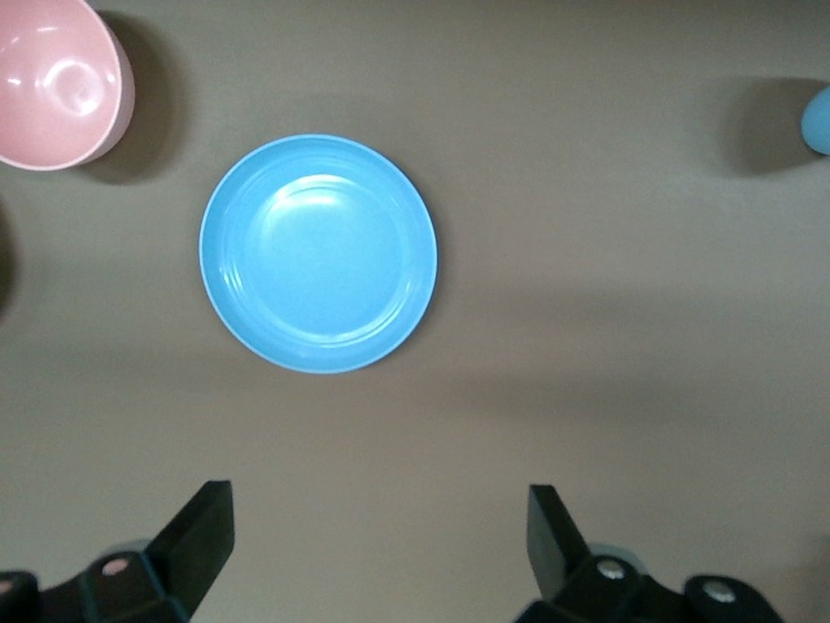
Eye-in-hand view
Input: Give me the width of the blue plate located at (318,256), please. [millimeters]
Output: For the blue plate located at (318,256), the width is 198 mm.
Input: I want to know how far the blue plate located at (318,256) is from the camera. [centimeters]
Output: The camera sees the blue plate located at (318,256) at a depth of 43.4 cm.
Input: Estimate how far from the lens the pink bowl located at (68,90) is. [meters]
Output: The distance from the camera to the pink bowl located at (68,90) is 0.402 m.
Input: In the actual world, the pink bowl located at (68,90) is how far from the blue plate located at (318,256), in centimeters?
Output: The segment joining the pink bowl located at (68,90) and the blue plate located at (318,256) has a length of 23.9 cm.
